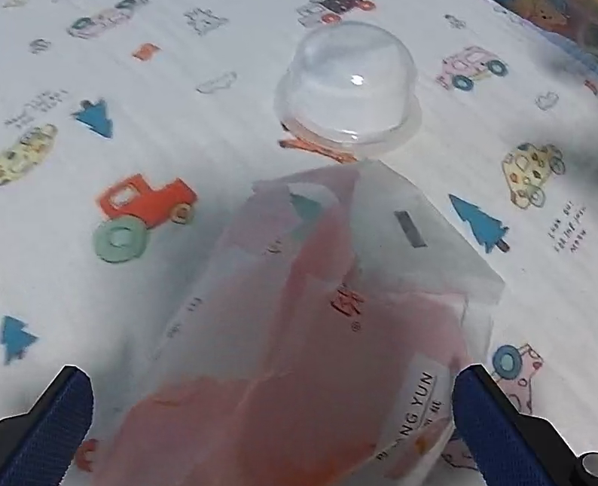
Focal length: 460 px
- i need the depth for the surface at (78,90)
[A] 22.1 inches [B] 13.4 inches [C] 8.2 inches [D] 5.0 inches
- [C]
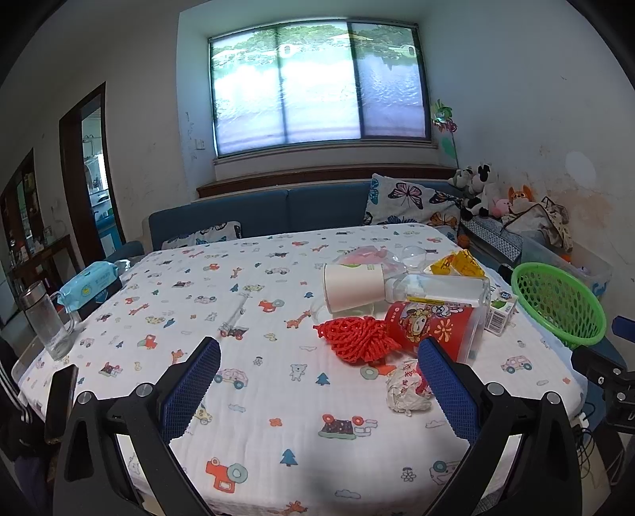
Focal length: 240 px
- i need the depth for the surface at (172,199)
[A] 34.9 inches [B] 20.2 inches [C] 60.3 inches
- [C]
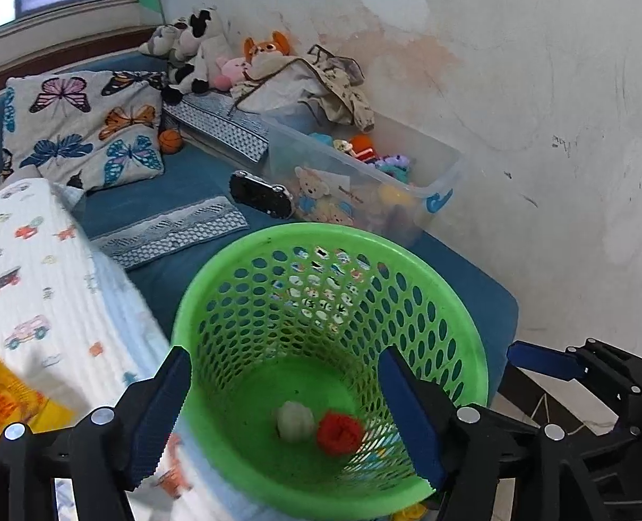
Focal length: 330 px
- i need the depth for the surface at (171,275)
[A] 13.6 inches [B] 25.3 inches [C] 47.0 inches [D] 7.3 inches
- [B]
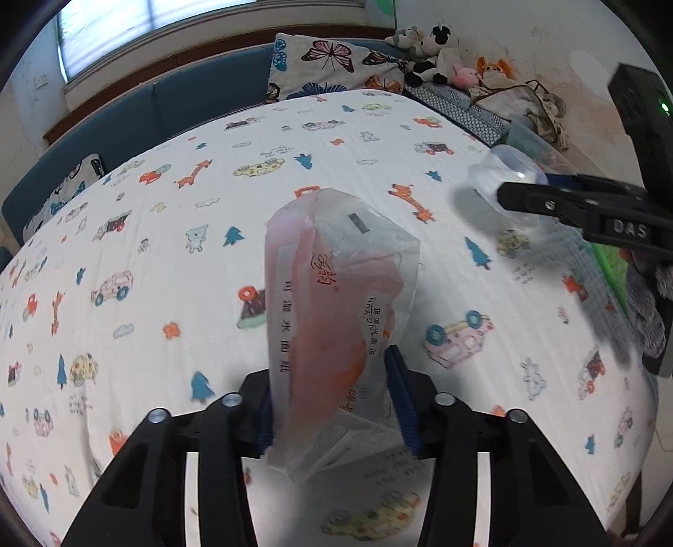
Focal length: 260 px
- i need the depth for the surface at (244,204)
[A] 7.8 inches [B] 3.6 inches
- [A]
